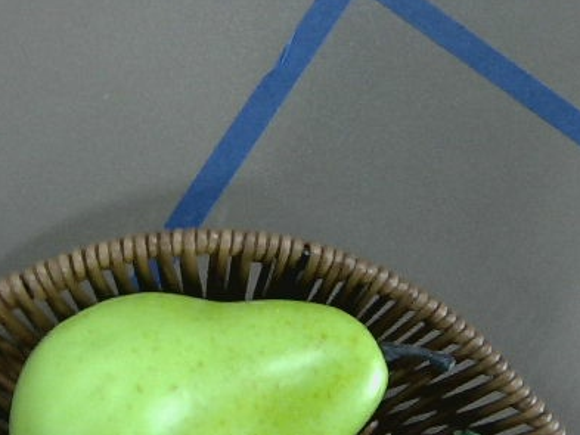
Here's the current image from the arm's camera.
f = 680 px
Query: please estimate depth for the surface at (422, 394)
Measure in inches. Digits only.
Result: 8.2
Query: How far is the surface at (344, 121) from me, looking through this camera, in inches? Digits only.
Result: 9.2
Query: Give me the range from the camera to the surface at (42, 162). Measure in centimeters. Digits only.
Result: 21.3
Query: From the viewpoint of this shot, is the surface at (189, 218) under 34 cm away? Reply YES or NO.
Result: YES
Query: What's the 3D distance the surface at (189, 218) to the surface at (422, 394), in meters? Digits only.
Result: 0.091
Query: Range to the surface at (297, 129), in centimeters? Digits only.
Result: 22.9
